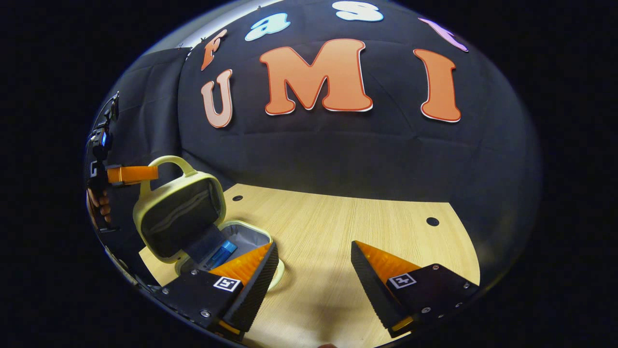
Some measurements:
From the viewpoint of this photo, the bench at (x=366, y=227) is 16.7 inches away.
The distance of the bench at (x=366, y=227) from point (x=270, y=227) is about 12.0 inches.
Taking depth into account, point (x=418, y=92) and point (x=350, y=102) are 8.0 inches apart.
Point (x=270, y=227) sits 18.3 inches from the camera.
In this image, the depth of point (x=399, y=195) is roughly 19.3 inches.
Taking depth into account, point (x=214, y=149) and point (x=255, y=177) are 11.5 inches apart.
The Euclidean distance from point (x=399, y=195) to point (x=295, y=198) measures 15.7 inches.
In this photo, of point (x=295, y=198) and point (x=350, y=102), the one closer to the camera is point (x=350, y=102).
